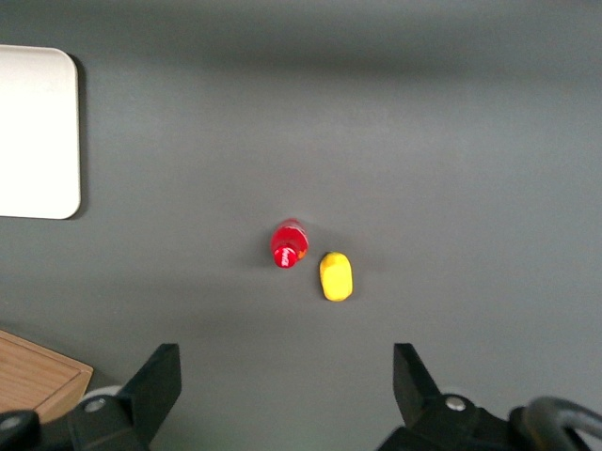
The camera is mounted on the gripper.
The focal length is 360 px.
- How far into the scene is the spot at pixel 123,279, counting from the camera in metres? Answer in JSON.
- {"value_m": 0.61}
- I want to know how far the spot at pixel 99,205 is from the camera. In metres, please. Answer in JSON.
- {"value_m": 0.59}
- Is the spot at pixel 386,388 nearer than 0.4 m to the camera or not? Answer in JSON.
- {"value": false}
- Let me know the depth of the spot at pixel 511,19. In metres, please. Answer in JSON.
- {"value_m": 0.56}
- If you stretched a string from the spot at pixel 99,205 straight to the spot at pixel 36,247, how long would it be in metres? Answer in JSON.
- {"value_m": 0.13}
